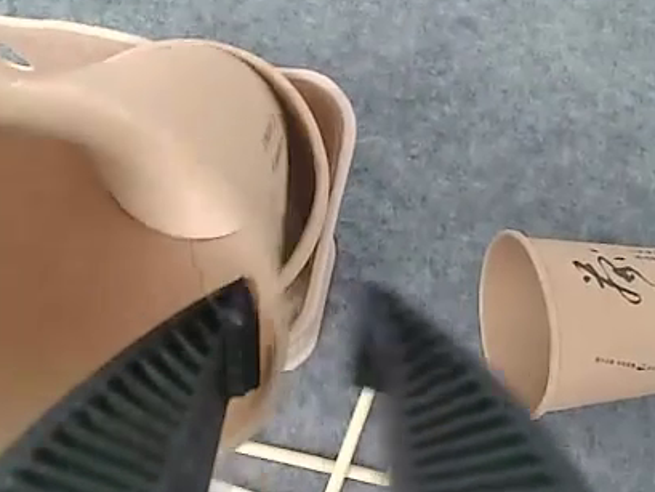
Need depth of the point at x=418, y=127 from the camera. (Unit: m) Somewhere near 0.351 m.
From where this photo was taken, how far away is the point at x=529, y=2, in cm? 36.8 cm.
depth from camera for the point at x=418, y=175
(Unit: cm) Estimated at 34.5 cm.
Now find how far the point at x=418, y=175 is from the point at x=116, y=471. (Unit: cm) Somewhere around 27.2 cm.
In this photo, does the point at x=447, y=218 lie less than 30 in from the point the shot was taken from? Yes.
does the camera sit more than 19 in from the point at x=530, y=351 No.
